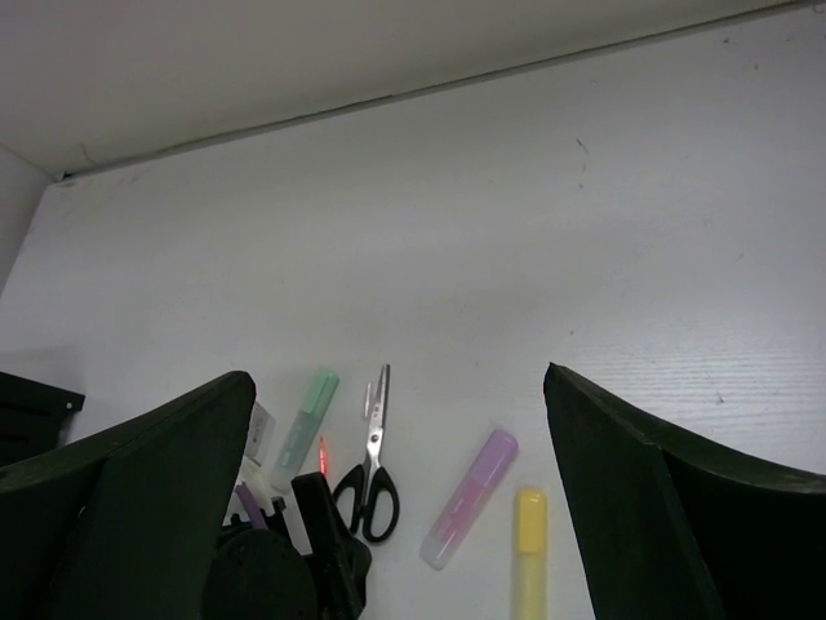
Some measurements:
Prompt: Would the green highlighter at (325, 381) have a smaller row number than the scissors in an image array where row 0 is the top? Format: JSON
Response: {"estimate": "yes"}

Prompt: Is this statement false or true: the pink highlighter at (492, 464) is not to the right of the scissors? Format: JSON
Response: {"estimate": "false"}

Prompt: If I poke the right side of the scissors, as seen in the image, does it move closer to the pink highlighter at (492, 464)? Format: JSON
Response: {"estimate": "no"}

